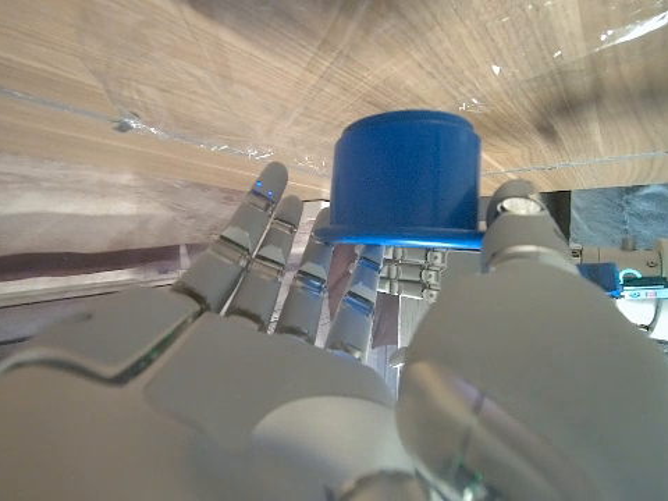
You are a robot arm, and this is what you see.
distant one of the spot at (59, 198), the spot at (224, 29):
the spot at (59, 198)
the spot at (498, 84) depth:
23.6 cm
distance the spot at (59, 198) to the spot at (22, 171):
5.3 cm
the spot at (22, 171) depth from viewpoint:
43.9 cm
